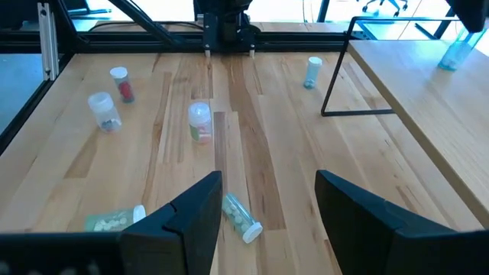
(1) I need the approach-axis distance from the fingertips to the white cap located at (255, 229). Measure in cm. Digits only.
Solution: 13.9
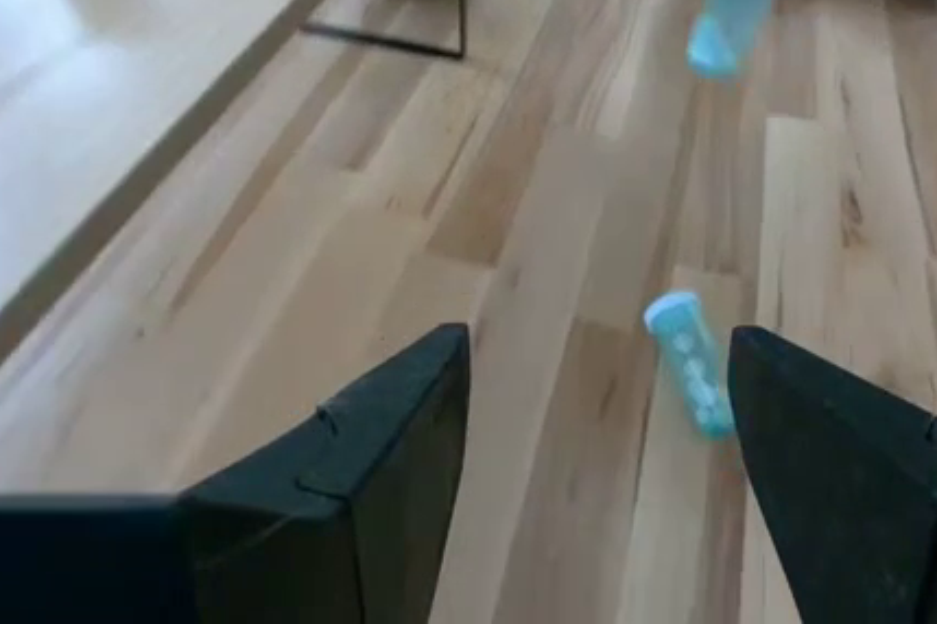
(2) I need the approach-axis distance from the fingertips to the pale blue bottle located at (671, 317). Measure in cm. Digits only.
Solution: 19.6
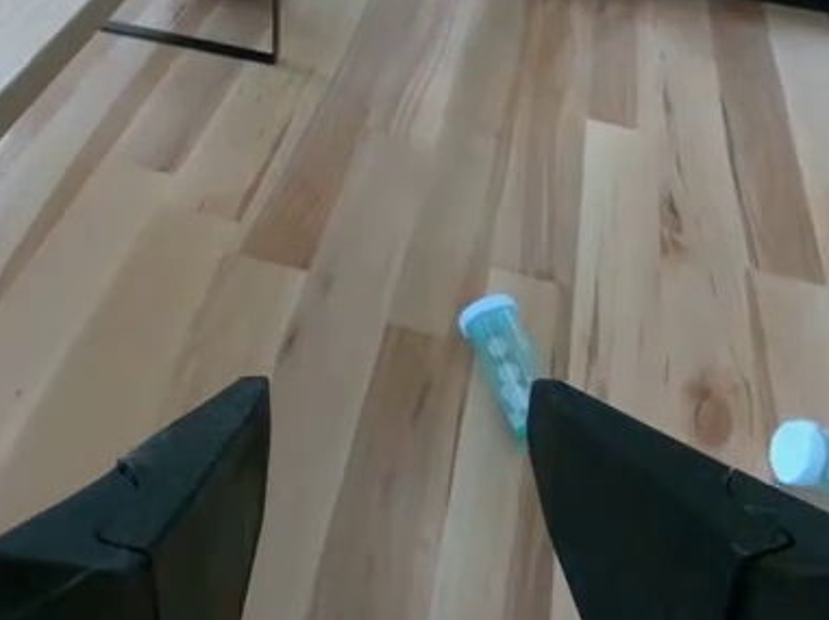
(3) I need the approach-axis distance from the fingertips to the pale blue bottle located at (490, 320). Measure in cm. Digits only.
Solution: 19.9
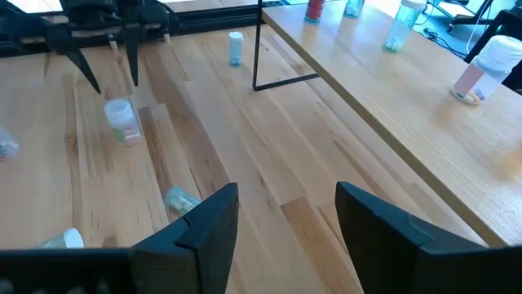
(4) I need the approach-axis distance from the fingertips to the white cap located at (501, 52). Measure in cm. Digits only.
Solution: 16.7
